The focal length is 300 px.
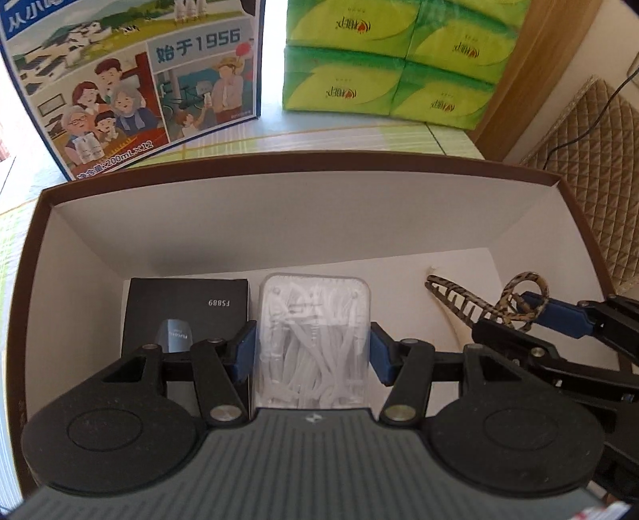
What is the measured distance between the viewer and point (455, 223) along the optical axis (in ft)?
0.689

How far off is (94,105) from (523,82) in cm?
76.1

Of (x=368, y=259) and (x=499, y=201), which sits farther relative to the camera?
(x=368, y=259)

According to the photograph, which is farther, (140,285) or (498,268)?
(498,268)

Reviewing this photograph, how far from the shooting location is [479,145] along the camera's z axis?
0.645 m

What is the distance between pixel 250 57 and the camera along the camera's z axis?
0.775 ft

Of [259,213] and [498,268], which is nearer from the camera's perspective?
[259,213]

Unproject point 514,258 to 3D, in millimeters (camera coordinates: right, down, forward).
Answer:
(186, 3, 231)

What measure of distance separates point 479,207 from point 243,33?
0.816 ft

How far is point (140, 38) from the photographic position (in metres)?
0.159

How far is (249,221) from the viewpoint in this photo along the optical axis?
16.5cm

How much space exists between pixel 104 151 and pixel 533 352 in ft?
1.182

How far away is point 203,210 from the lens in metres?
0.149

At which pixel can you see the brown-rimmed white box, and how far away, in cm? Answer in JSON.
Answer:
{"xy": [280, 224], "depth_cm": 17.4}

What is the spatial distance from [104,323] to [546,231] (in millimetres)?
342

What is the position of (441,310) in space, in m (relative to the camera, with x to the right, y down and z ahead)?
(0.108, 0.046, 0.232)

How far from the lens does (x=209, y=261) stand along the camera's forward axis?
0.635 feet

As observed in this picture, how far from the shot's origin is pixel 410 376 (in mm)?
76

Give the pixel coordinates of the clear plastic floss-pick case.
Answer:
[314,340]
